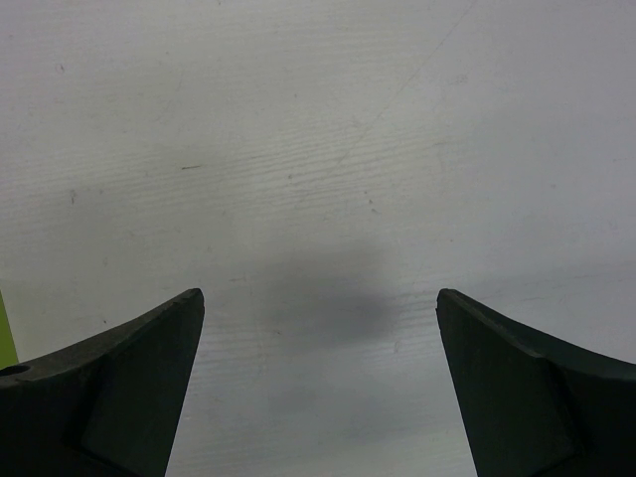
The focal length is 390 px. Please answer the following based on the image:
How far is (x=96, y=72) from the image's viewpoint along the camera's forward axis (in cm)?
19.6

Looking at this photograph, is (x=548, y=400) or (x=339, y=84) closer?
(x=548, y=400)

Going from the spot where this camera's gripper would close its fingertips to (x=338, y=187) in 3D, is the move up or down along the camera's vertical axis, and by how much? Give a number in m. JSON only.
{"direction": "up", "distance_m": 0.048}

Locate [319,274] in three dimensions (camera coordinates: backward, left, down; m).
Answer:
(-0.206, 0.003, 0.016)

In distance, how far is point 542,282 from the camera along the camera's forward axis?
210mm

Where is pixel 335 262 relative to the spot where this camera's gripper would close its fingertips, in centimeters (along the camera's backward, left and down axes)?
(-5.6, -0.6, -0.8)

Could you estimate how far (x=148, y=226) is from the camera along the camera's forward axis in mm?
201

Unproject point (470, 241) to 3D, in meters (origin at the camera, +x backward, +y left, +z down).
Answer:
(-0.208, -0.077, -0.001)

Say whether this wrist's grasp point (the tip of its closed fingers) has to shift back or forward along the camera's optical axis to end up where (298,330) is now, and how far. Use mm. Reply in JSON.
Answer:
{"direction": "forward", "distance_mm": 57}

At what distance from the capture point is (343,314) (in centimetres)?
20.7

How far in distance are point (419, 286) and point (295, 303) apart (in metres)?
0.066

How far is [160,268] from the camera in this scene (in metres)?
0.202

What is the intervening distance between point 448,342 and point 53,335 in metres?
0.197

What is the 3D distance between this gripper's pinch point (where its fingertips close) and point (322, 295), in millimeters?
58

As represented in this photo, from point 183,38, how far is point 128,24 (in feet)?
0.092

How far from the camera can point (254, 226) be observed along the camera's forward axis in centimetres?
20.3

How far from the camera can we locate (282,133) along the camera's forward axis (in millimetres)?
201

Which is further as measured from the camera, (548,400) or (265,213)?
(265,213)

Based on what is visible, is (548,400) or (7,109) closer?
(548,400)

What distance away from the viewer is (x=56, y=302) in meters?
0.201

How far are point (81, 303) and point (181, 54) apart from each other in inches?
5.45

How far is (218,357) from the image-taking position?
206 millimetres

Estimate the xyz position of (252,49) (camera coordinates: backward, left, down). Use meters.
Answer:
(-0.198, 0.037, -0.100)

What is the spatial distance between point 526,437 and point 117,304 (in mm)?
193

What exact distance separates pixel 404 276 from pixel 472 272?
37 millimetres
